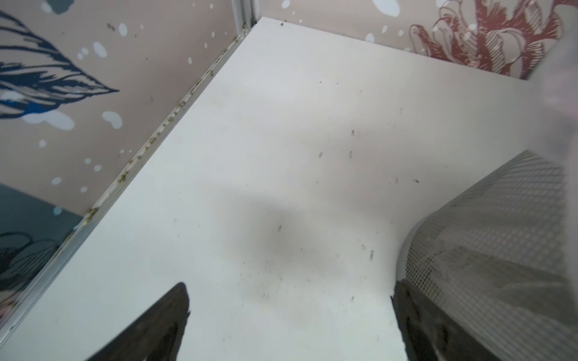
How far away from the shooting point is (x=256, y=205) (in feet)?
0.767

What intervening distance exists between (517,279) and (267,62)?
377 millimetres

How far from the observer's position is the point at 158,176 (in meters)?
0.248

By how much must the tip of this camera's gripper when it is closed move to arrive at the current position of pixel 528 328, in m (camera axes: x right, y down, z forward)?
(0.117, 0.019, 0.003)

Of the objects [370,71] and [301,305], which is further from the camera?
[370,71]

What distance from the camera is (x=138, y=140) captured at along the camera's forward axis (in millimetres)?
316

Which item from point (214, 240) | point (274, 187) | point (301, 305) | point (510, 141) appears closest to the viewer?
point (301, 305)

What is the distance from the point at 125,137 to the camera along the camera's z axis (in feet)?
0.966

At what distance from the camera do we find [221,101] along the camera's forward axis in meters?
0.308

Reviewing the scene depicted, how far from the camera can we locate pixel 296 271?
0.203 metres

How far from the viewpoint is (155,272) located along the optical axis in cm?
20.0

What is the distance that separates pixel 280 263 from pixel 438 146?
256mm

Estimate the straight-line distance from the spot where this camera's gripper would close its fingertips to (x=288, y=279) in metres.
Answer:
0.114

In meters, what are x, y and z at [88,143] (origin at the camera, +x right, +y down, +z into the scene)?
(-0.247, -0.039, 0.251)

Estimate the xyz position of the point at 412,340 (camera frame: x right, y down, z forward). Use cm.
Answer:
(5.0, 6.1, 8.1)

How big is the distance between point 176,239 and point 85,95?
19.0 centimetres

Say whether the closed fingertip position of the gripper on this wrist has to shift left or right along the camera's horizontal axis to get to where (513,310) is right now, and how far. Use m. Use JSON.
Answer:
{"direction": "right", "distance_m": 0.119}

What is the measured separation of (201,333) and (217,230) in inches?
3.36

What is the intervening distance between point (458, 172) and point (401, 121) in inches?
3.78

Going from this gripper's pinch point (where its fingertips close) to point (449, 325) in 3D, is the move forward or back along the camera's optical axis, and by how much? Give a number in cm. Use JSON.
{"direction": "back", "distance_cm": 2.8}

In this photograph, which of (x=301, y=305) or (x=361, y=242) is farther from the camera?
(x=361, y=242)

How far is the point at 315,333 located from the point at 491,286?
133 mm

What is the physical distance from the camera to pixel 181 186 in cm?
24.3

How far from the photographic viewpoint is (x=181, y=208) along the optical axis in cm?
23.0

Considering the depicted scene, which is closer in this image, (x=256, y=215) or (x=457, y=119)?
(x=256, y=215)

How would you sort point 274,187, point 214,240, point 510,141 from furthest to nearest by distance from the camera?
point 510,141 > point 274,187 > point 214,240

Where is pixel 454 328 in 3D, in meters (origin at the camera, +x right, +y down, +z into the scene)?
(0.054, 0.046, 0.066)
